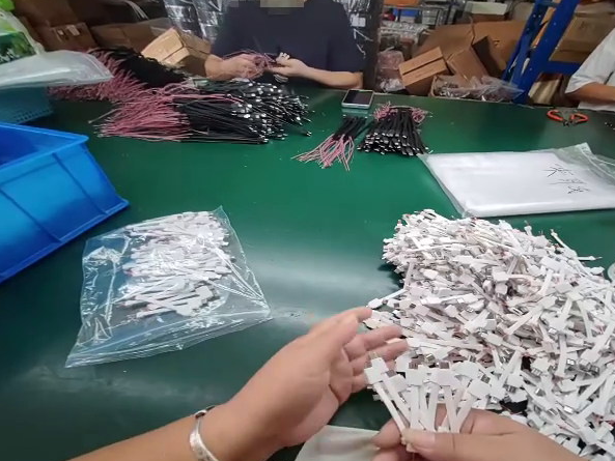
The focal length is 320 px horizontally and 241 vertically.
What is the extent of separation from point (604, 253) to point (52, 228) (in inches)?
29.13

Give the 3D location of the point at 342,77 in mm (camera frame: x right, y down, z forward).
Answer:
(118, -625, 1071)

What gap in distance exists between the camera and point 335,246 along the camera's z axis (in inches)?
28.51

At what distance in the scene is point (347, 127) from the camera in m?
0.776

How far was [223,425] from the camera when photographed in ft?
0.595

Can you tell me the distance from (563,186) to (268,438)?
0.646 meters

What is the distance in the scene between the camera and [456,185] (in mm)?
544

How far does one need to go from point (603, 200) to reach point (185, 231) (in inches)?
25.04

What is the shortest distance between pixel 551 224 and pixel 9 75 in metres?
1.048

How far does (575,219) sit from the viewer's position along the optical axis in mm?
485

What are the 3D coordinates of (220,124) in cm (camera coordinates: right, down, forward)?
(-17.7, -29.4, 74.9)

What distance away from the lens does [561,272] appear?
29.8cm

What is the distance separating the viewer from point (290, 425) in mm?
186

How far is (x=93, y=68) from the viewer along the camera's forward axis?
0.747 m

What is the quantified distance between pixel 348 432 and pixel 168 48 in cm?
307.4

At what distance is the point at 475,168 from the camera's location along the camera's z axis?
58.6cm

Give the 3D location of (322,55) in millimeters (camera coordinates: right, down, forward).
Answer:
(60, -733, 1117)
